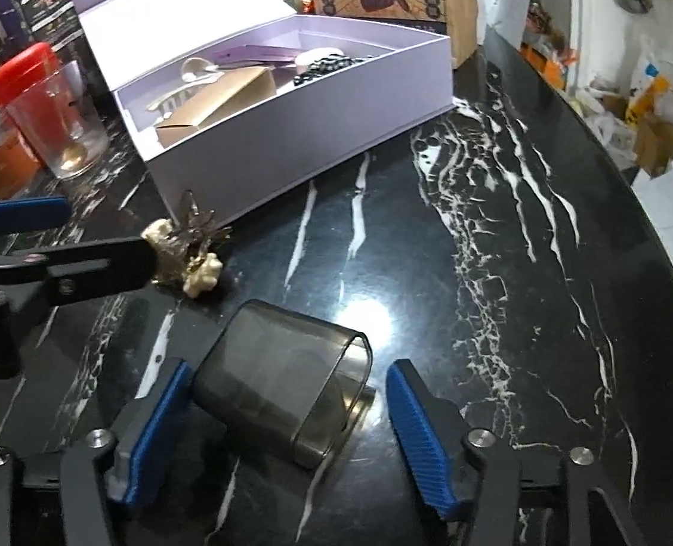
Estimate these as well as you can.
What's the distance from my viewpoint to the surface at <153, 460>?

7.1 centimeters

what's the real distance the surface at <81, 127> to the surface at <332, 2>

28.6 centimeters

depth from camera for the surface at <81, 127>

27.4 centimeters

What is the distance between the camera and the surface at <317, 235>?

18.7 centimeters

Work out how far the surface at <124, 281> is from the camera's viewpoint.

10.7 centimeters

Which is closer to the camera if you compare the surface at <332, 2> and the surface at <410, 539>?

the surface at <410, 539>

